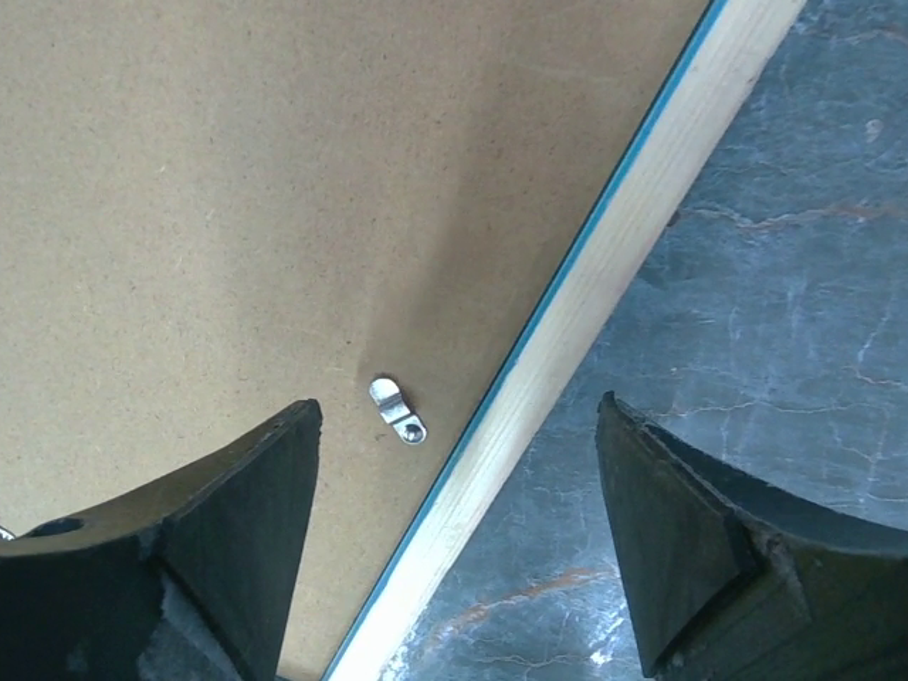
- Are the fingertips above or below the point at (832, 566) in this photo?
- The fingertips appear above the point at (832, 566) in the photo.
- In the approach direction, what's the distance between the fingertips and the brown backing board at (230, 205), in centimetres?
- About 4.4 centimetres.
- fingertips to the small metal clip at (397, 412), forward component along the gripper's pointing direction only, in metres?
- Estimated 0.015 metres.
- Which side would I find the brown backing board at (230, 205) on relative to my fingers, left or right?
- I'd say left.
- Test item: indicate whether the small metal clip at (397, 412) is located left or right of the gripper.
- Confirmed: left.
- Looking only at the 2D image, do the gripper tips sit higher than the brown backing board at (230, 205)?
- No.
